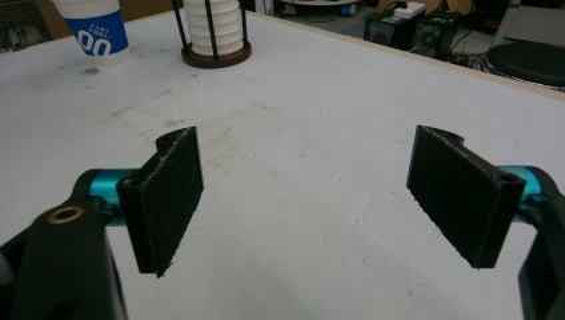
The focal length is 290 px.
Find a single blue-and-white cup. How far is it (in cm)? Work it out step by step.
Position in the image: (93, 31)
Endpoints: (73, 34), (122, 22)
Span in the image = sqrt((122 - 73)**2 + (34 - 22)**2) = 50 px
Actual span ~ 6.7 cm
Distance = focal length * actual span / span in the image = 290 * 6.7 / 50 = 38.9 cm
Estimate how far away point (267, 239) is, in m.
0.20
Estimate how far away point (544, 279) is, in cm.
6.4
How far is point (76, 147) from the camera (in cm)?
28.5
